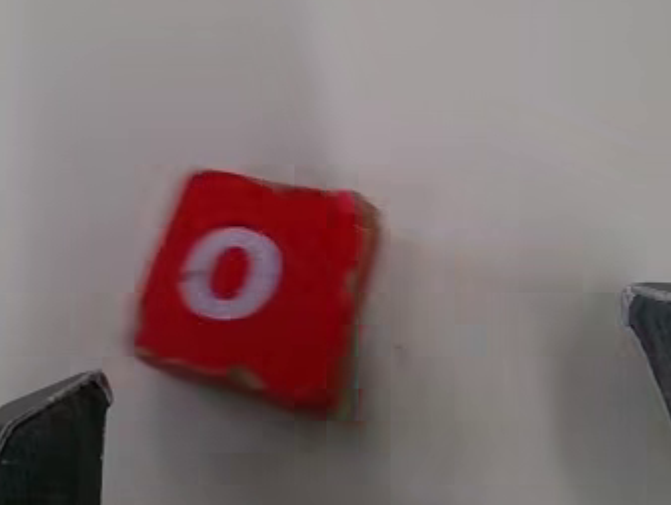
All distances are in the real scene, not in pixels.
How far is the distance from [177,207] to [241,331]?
0.068 ft

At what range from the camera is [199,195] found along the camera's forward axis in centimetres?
11.0

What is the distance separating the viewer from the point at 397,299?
115 mm

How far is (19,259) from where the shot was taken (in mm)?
127

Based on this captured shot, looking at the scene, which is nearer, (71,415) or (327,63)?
(71,415)

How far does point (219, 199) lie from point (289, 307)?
19 mm

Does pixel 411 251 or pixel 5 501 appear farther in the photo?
pixel 411 251

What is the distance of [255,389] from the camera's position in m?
0.101

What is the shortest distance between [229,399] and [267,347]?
15 millimetres

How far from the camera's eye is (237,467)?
0.356ft

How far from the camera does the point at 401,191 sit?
0.121 metres

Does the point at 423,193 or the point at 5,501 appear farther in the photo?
the point at 423,193

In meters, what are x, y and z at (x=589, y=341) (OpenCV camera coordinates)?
(0.034, 0.012, 0.109)

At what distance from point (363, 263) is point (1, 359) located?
6.0cm

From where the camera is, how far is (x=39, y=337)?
0.397 feet

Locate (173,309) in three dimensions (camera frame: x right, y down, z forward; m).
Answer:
(-0.022, 0.008, 0.105)

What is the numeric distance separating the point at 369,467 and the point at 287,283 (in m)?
0.028

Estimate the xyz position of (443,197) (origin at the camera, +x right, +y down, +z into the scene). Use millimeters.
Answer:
(16, -8, 119)

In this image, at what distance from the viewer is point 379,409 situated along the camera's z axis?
11.0 cm

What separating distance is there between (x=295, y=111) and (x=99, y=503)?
0.069 m

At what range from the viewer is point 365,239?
10.8 cm
